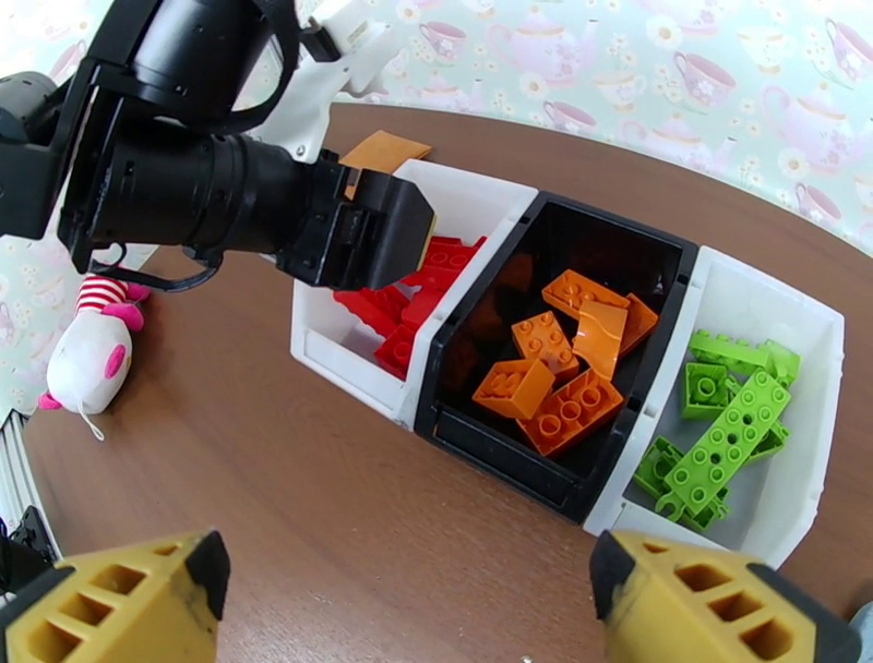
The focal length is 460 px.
how far ahead along the gripper direction is the black bin at (x=437, y=360)
Around 16.7 centimeters.
How far away does the orange legos at (x=555, y=371) sit from the point where this was shot?
Around 29.0 centimeters.
Could you tell me how far to the left or right the black bin at (x=437, y=360) is from the fingers?
Right by 0.7 centimeters.
How long is a straight line from the fingertips to the green legos at (x=726, y=436)?
Around 21.4 centimeters.
For the orange legos at (x=555, y=371), what's the left/right correction for the gripper?
Right by 8.5 centimeters.
depth of the plush at (x=92, y=354)
Around 36.6 centimeters.
How far sideways must you move the gripper to be aligned with the plush at (x=92, y=354)?
Left by 33.1 centimeters.
